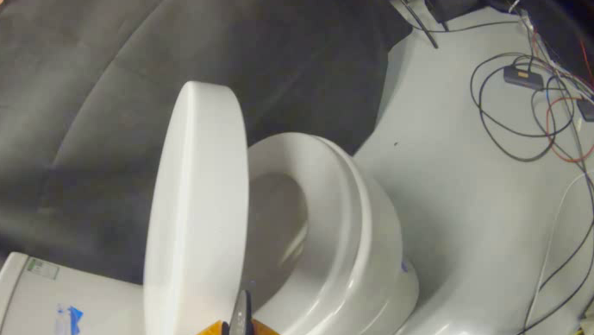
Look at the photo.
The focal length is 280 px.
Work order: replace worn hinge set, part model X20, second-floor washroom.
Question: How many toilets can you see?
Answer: One toilet.

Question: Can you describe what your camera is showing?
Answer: A white toilet with its lid raised stands on a pale floor, with dark sheeting behind it and a tangle of cables off to the right.

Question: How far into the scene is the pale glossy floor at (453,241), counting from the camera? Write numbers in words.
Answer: fifty-four centimetres

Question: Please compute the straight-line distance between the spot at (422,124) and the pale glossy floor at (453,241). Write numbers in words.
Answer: thirty-eight centimetres

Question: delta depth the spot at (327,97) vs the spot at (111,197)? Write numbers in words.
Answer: thirteen centimetres

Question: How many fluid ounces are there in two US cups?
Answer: There are 16 US fluid ounces in two US cups.

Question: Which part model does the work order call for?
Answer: The work order calls for part model X20.

